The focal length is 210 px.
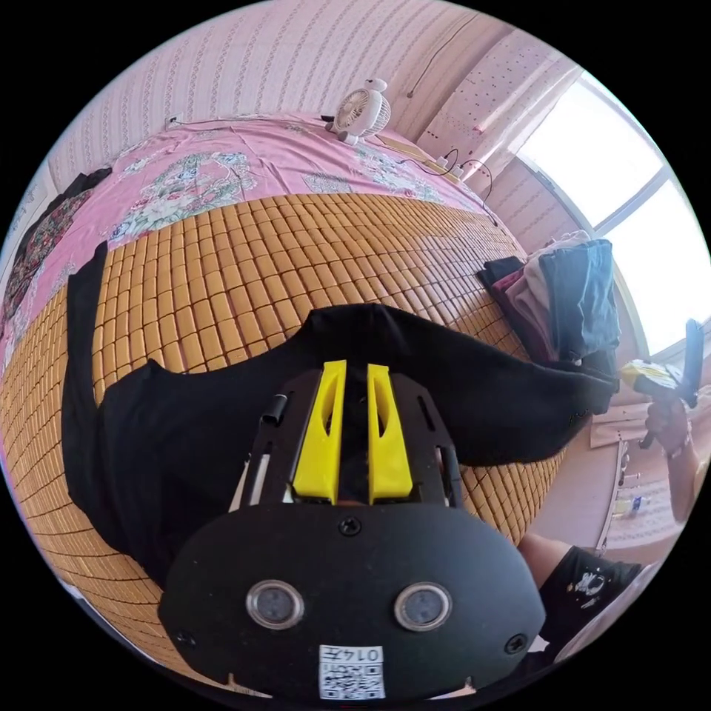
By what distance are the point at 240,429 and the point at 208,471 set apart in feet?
0.174

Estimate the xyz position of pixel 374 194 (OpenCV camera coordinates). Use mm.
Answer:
(36, -391, 390)

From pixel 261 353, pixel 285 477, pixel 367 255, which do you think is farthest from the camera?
pixel 367 255

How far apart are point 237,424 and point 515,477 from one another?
42.4cm

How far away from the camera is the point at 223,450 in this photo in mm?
160

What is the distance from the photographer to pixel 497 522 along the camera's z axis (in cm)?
23.2

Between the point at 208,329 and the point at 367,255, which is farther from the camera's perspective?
the point at 367,255

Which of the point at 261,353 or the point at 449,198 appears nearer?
the point at 261,353

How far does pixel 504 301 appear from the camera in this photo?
1.228 feet

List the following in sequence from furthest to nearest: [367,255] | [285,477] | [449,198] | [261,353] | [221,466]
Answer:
[449,198] → [367,255] → [261,353] → [221,466] → [285,477]

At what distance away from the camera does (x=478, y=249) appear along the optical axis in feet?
1.532

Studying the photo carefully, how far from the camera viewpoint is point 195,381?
0.170m

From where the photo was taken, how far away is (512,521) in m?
0.242

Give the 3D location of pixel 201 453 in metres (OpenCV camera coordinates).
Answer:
(-0.146, 0.084, 0.151)

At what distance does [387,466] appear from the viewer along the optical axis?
0.067 metres

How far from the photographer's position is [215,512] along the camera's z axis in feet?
0.441

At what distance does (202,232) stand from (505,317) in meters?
0.604

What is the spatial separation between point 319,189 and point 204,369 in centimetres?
39.8

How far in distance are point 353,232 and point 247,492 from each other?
37.3 centimetres

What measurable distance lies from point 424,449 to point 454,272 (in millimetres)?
412

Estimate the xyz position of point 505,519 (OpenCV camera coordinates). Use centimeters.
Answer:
(24.9, 26.4, 23.9)

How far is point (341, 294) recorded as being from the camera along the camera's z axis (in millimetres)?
265
